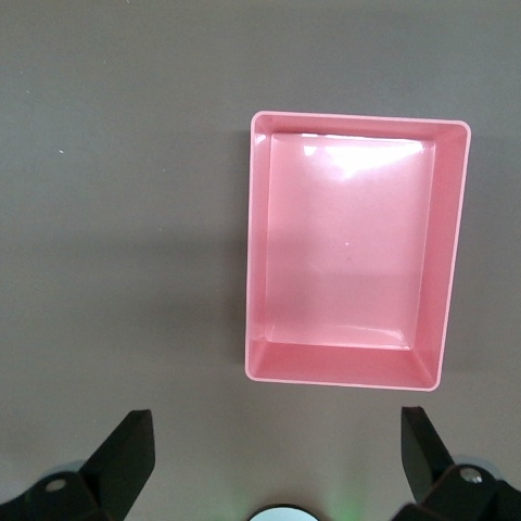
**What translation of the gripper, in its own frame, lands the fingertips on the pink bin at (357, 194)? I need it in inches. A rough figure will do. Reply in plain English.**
The hand-frame displacement from the fingertips to the pink bin at (357, 194) is 3in right, 4in up and 17in forward.

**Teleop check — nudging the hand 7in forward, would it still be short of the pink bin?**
Yes

